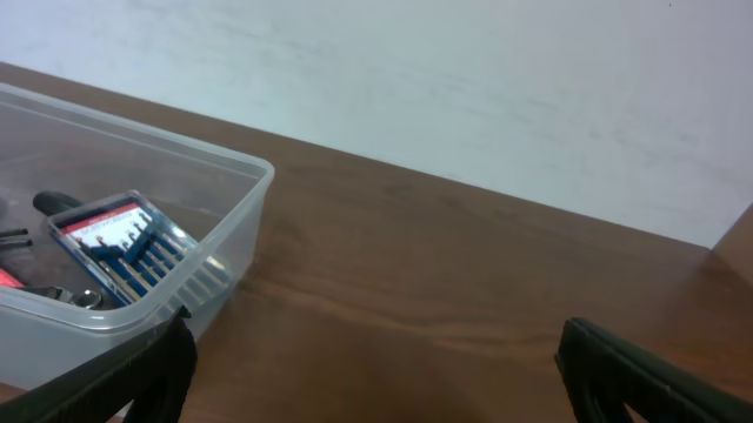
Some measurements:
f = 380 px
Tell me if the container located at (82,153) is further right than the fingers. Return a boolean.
false

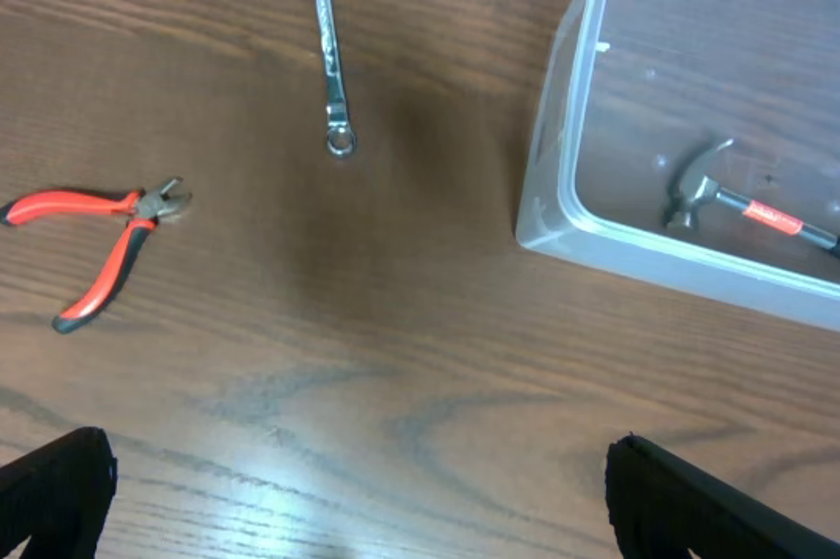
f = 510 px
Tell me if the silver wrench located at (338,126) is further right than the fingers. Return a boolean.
false

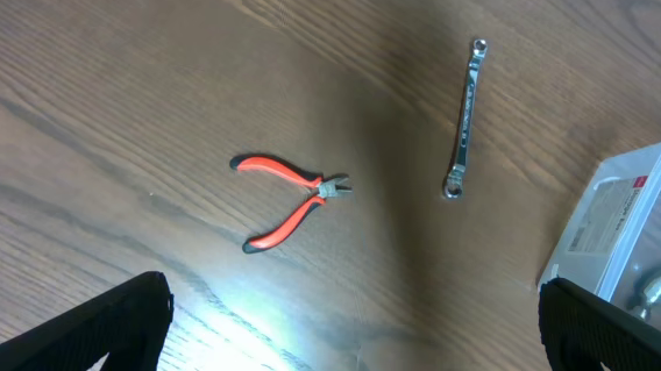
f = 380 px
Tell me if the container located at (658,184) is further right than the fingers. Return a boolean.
true

